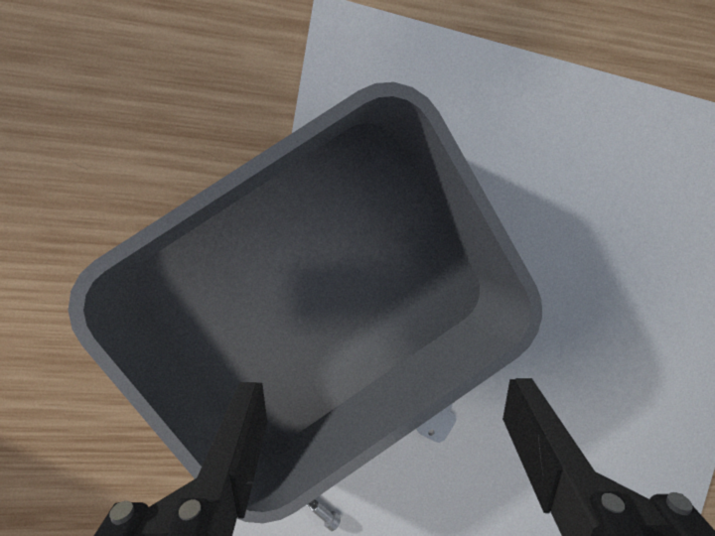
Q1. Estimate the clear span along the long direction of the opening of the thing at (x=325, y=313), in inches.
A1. 6.2

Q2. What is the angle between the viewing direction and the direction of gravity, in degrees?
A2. 11

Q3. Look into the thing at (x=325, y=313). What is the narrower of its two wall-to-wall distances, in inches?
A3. 4.8

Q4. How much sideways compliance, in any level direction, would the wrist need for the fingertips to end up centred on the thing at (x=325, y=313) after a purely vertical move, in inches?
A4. 1.1

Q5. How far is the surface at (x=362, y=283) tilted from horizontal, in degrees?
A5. 0

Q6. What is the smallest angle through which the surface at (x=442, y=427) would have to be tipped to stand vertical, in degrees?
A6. 90

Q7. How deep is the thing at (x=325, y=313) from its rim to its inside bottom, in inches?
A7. 2.1

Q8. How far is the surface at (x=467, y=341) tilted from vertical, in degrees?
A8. 0

